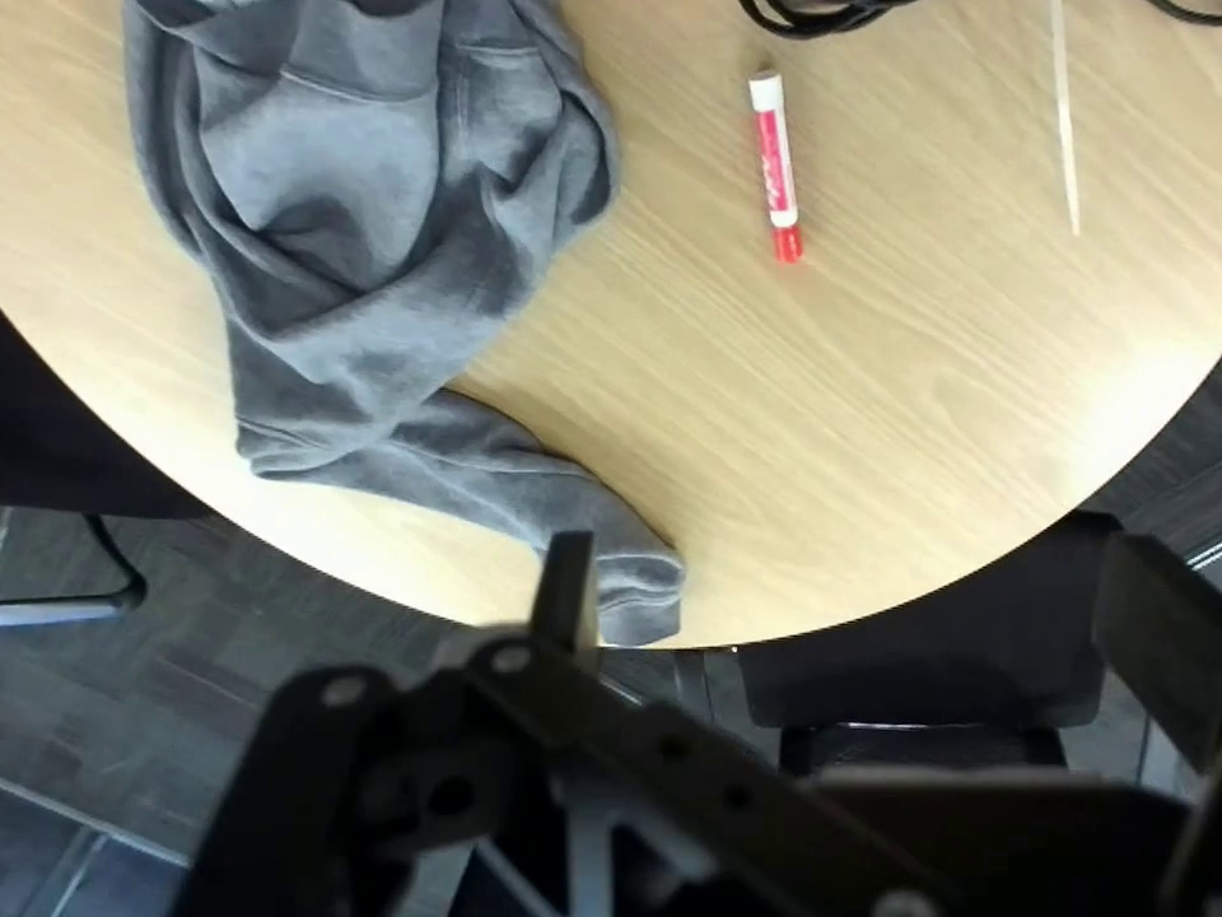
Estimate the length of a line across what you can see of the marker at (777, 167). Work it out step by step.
Real size: about 12.2 cm
Opposite edges: (763, 72), (792, 263)
Size in the image = sqrt((792 - 763)^2 + (263 - 72)^2) = 193 px
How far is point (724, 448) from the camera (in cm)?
72.2
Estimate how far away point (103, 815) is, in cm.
268.0
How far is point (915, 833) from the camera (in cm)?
8.9
